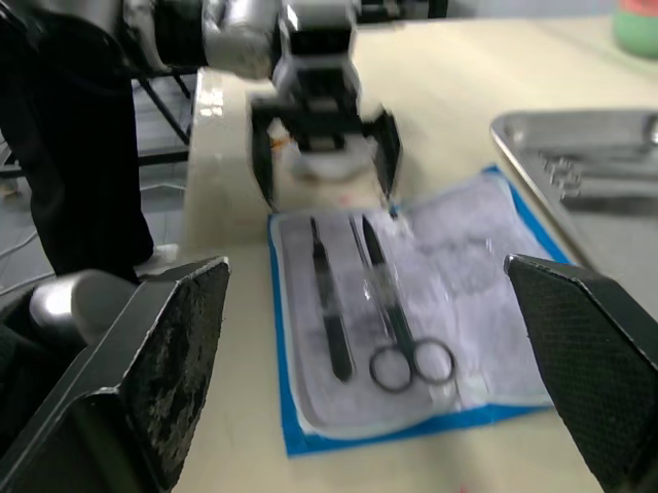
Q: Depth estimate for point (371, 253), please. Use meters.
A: Depth: 0.266 m.
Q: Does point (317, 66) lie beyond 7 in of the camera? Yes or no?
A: Yes
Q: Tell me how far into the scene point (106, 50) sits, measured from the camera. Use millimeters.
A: I'd say 303 mm.
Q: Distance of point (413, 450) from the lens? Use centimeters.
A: Approximately 18.0 cm.
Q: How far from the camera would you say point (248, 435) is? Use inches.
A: Looks like 7.4 in.
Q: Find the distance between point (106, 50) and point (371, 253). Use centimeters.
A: ~25.0 cm
